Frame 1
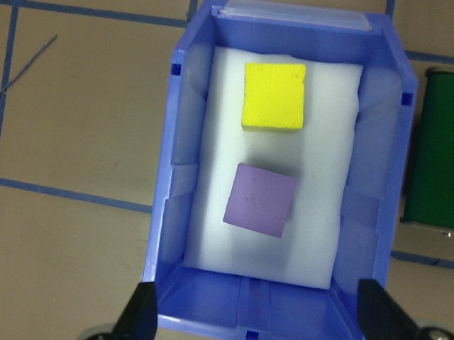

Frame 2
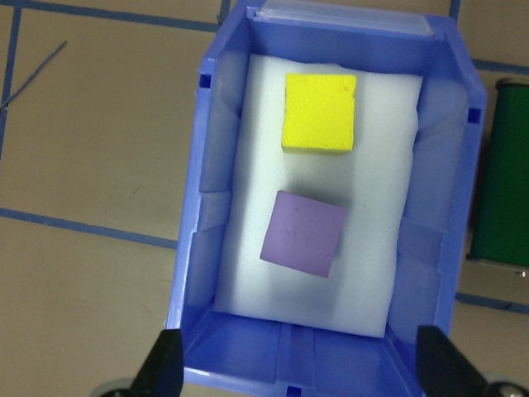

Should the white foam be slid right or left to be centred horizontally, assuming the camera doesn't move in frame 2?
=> Left
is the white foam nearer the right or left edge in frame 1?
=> Right
